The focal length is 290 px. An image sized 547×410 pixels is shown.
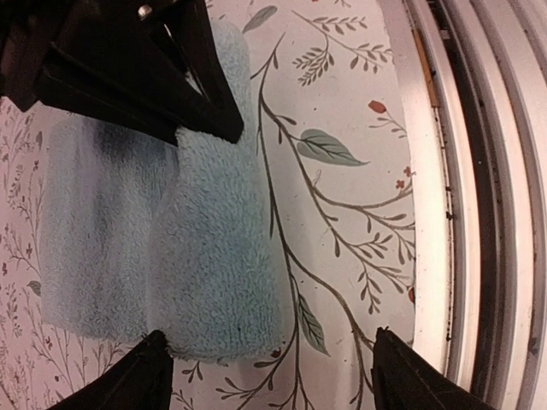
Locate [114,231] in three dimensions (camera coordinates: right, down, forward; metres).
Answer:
(-0.085, 0.017, 0.143)

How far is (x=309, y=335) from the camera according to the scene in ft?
0.39

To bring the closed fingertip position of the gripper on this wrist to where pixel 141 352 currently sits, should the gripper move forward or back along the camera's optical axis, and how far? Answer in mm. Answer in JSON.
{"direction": "back", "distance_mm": 19}

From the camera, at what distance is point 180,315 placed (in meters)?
0.09

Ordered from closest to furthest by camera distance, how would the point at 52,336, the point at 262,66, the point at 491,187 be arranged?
1. the point at 491,187
2. the point at 262,66
3. the point at 52,336

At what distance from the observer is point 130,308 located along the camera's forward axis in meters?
0.13

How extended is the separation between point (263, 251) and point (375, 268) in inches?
1.91

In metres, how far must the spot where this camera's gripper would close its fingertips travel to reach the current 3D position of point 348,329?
0.04

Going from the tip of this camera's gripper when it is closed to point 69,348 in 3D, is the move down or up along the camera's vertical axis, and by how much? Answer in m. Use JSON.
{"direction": "down", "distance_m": 0.063}

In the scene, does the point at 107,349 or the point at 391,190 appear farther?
the point at 107,349

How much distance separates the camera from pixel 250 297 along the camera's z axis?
0.322 feet

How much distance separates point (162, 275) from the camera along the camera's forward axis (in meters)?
0.10

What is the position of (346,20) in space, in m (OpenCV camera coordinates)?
(0.043, -0.102, 0.139)

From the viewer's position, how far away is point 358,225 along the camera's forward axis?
0.397 ft

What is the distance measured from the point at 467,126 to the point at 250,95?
114mm

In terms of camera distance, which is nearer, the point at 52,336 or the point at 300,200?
the point at 300,200

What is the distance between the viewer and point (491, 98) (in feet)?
0.36

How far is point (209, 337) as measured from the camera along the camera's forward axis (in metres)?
0.09

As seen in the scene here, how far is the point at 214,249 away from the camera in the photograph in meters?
0.10

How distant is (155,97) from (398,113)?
0.340 feet

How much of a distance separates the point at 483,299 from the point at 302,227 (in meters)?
0.09

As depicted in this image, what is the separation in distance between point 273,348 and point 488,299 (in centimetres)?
10.1

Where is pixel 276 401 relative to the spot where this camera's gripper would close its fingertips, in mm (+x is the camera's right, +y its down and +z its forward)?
(2, 45, 24)

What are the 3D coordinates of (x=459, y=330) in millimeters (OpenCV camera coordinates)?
(83, 57, 101)

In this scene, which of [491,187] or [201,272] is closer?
[201,272]

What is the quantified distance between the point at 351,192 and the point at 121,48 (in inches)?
4.08

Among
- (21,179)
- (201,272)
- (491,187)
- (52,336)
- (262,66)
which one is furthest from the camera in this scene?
(21,179)
